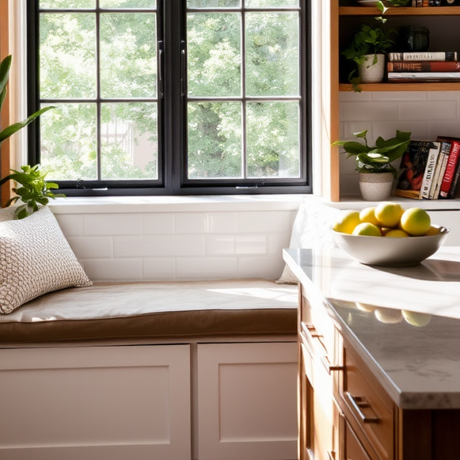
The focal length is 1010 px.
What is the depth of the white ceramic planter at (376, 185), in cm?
442.2
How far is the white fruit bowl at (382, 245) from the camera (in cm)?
266.6
